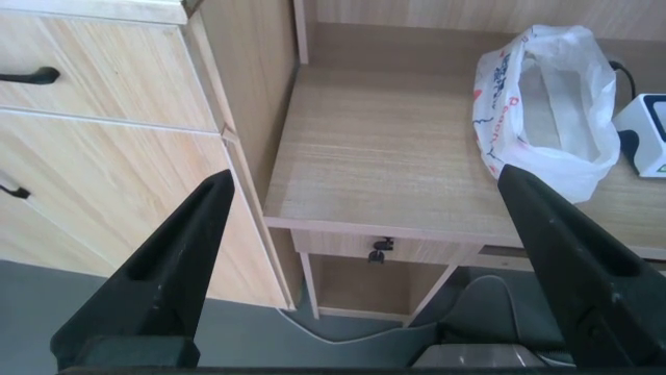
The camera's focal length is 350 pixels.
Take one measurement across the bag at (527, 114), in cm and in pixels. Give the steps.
True size ≈ 20.0 cm
Endpoints: (472, 114), (612, 114)
Size in the image = 612 − 472 = 140 px
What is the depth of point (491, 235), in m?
0.46
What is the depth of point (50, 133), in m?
0.45
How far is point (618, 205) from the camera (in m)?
0.48
